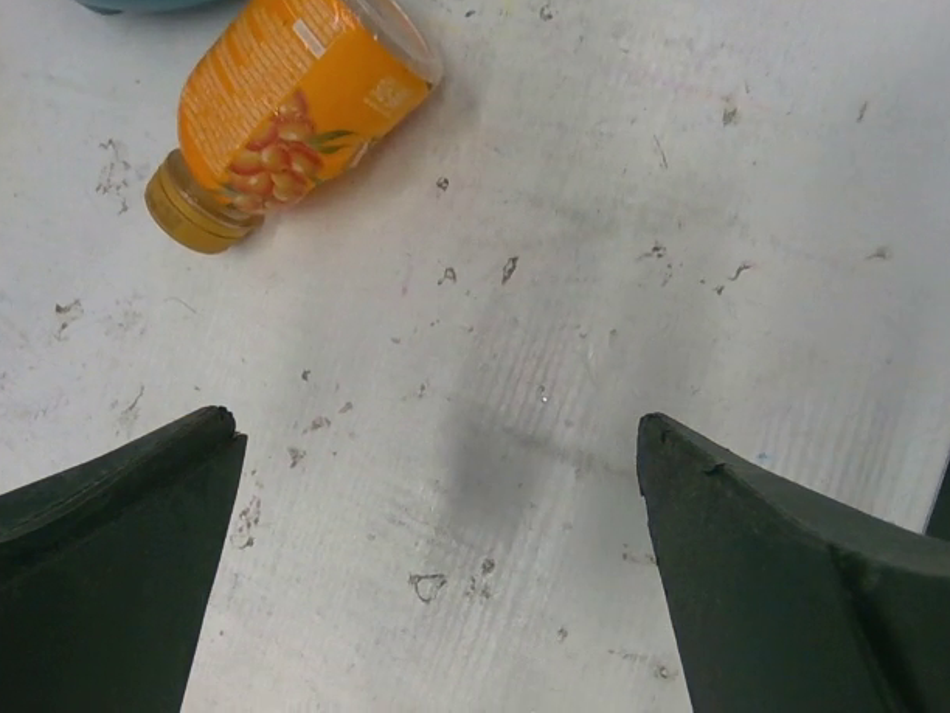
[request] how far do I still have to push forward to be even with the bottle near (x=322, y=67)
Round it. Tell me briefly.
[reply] 12 cm forward.
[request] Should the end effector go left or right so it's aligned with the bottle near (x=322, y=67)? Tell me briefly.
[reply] Going by the photo, left.
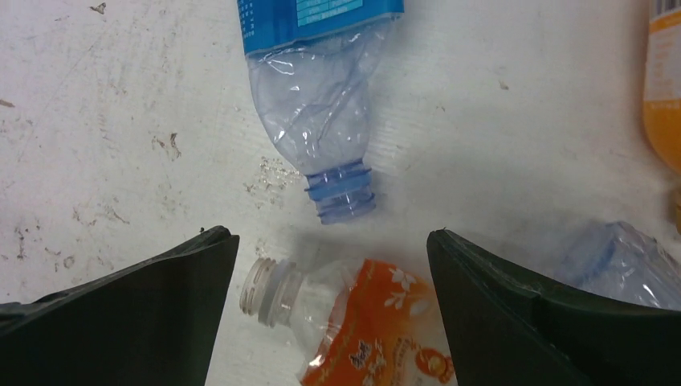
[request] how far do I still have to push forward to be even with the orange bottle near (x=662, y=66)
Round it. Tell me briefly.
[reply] 4 cm forward.
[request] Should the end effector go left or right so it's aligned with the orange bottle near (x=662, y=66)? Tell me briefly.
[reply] Going by the photo, right.
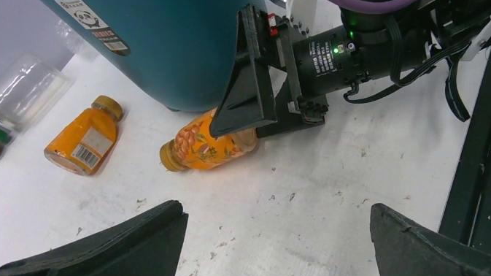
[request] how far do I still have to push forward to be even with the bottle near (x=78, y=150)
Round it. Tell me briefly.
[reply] 21 cm forward.
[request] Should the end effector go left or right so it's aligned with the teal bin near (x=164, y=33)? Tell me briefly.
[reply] Going by the photo, left.
